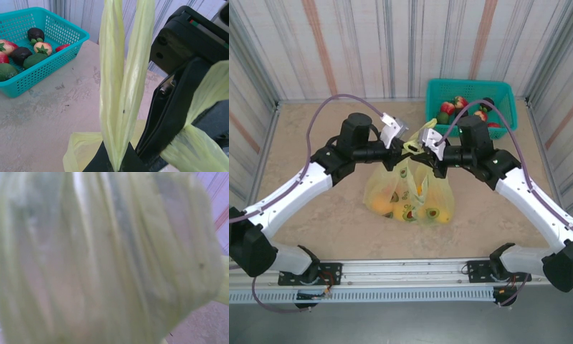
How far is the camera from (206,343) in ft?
1.174

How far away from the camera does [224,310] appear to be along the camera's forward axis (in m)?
0.415

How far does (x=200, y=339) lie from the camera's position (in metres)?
0.361

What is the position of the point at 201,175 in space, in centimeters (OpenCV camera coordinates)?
(37.6, -35.5, 65.8)

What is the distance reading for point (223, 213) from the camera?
58.2 cm

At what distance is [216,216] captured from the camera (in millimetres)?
610

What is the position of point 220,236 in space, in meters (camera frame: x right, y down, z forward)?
(0.418, -0.085, 0.604)

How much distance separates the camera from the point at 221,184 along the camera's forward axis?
576mm

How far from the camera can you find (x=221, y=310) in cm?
41.4

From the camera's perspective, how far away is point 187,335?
1.195 feet

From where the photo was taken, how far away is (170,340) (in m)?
0.353

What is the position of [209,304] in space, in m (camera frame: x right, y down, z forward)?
(0.262, 0.129, 0.422)
